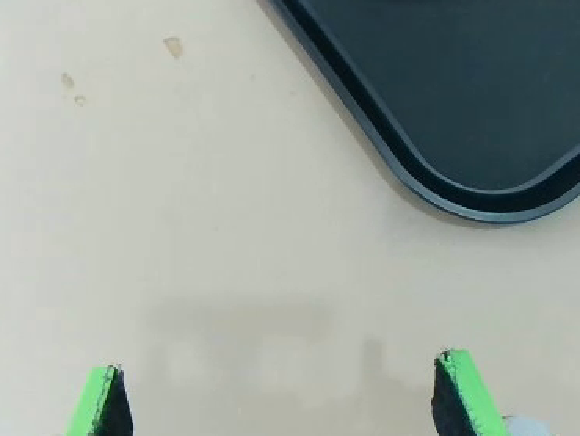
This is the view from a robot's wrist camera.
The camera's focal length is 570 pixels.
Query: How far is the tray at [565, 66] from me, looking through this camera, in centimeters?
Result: 24.1
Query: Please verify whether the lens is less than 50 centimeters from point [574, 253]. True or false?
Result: true
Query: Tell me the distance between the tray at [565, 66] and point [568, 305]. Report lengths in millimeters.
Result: 112
